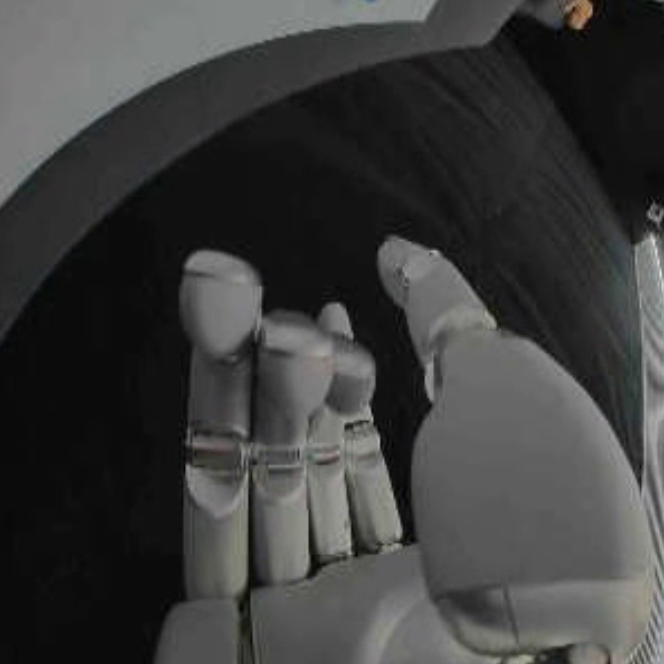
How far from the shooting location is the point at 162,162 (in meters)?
0.19

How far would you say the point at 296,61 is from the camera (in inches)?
8.64

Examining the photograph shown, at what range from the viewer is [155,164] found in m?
0.18

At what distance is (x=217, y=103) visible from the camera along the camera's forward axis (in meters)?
0.19

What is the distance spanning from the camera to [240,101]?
0.21m

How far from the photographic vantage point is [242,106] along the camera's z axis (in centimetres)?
21.3

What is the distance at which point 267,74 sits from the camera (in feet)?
0.68

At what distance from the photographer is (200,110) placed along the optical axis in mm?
184
